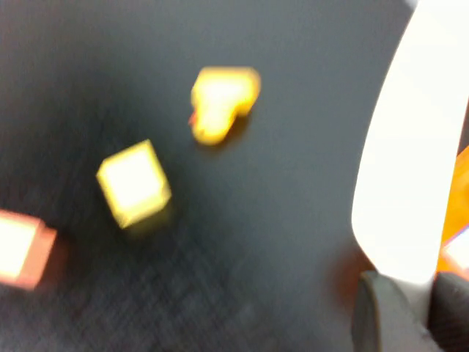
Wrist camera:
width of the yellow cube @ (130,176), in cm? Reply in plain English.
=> In reality, the yellow cube @ (130,176) is 5 centimetres wide.
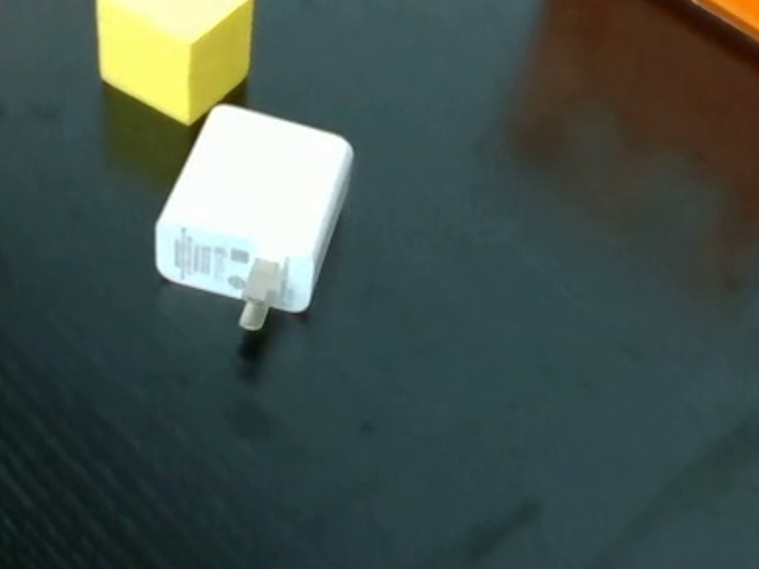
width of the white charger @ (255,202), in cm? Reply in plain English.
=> In reality, the white charger @ (255,202) is 5 centimetres wide.
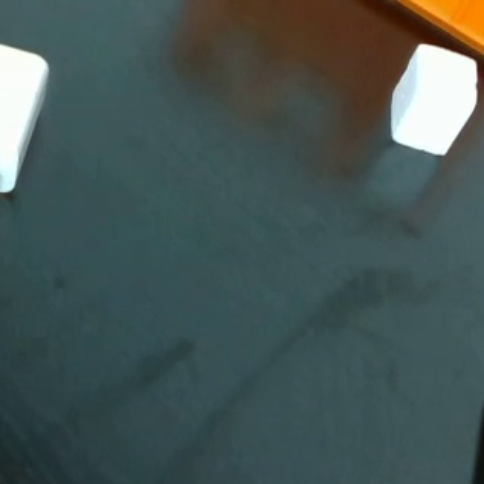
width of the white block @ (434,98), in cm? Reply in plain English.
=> In reality, the white block @ (434,98) is 4 centimetres wide.
